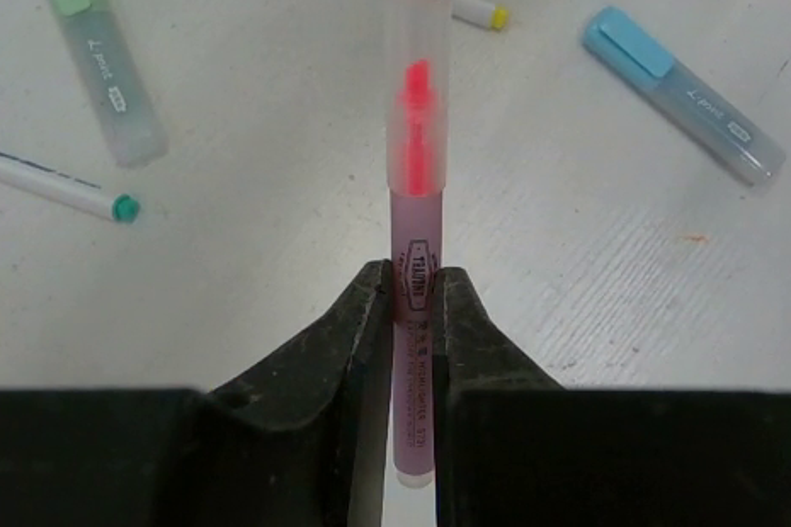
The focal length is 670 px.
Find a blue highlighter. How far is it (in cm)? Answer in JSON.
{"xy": [630, 51], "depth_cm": 33.0}
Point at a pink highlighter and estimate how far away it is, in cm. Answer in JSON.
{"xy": [417, 21], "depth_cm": 12.8}
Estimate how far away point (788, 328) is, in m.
0.327
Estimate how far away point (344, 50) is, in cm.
33.3
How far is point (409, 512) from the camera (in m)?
0.297
